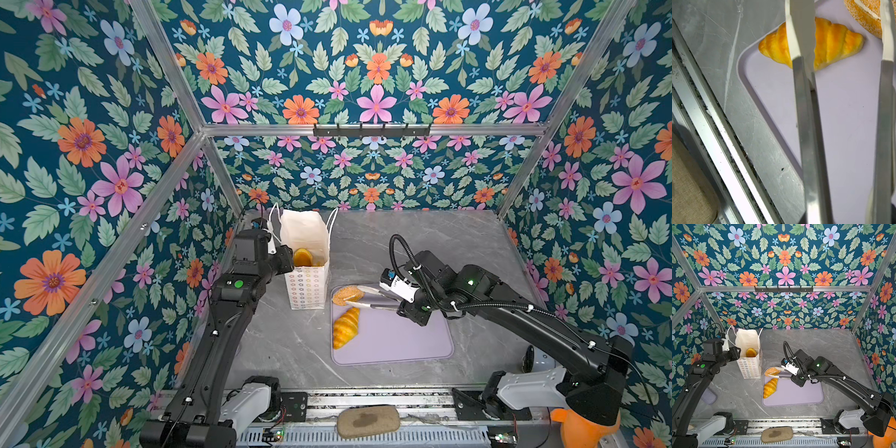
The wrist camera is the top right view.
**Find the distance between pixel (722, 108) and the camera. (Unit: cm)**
34.4

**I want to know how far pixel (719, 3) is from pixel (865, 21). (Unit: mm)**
238

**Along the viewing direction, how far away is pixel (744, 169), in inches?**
13.0

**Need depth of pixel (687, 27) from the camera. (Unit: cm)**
36.2

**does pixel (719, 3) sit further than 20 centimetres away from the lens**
Yes.

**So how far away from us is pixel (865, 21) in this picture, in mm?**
229

